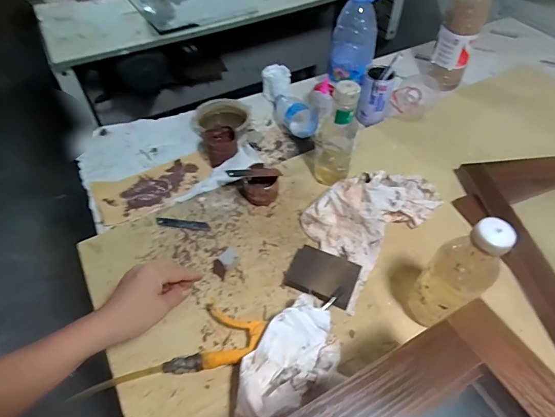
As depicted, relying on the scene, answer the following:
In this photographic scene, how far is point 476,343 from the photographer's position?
32.6 cm

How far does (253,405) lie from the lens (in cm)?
42.2

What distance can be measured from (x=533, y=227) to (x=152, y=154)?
2.489ft

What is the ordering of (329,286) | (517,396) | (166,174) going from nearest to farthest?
(517,396)
(329,286)
(166,174)

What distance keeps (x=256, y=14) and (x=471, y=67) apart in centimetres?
67.0

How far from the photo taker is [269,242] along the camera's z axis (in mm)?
635

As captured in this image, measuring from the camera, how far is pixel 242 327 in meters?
0.52

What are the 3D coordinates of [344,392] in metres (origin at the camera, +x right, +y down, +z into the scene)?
(0.055, 0.150, 0.300)

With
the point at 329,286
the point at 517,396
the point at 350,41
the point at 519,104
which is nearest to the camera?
the point at 517,396

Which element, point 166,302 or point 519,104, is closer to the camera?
point 166,302

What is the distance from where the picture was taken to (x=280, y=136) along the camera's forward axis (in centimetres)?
84.1

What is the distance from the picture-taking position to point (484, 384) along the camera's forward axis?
0.32m

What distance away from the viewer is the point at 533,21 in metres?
1.18

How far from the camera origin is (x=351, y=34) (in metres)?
0.82

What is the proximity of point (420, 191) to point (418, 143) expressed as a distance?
201 millimetres

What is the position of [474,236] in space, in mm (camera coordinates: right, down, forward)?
(215, 30, 402)

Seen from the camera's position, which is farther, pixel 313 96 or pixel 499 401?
pixel 313 96

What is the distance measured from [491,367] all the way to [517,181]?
515 millimetres

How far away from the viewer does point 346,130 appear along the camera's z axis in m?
0.62

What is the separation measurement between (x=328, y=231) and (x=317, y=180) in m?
0.13

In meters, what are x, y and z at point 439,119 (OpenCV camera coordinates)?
(0.383, -0.210, 0.868)

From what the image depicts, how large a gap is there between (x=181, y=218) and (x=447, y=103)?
0.70 m

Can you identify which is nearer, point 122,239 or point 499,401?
point 499,401
